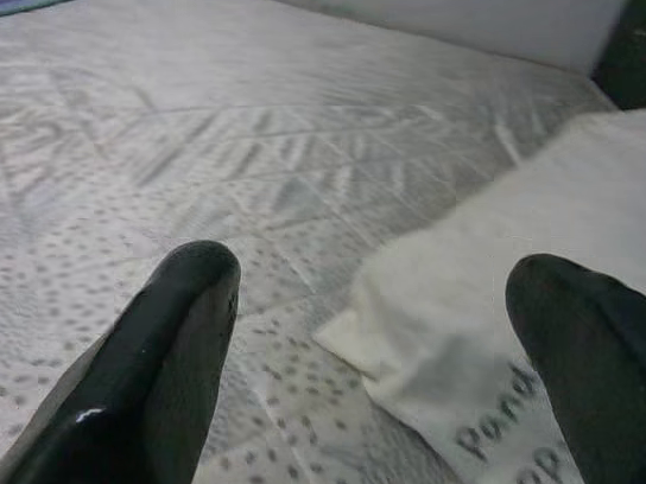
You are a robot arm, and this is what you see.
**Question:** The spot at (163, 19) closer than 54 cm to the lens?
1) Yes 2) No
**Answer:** 2)

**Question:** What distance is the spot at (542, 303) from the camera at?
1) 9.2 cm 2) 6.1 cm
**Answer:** 1)

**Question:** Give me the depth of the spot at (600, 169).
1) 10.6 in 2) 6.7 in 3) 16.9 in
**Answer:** 3)

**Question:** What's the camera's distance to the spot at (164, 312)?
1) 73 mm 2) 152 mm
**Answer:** 1)

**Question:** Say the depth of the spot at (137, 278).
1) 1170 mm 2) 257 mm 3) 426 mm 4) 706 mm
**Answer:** 3)

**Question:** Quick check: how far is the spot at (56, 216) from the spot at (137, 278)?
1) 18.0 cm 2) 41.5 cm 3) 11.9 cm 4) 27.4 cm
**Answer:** 3)

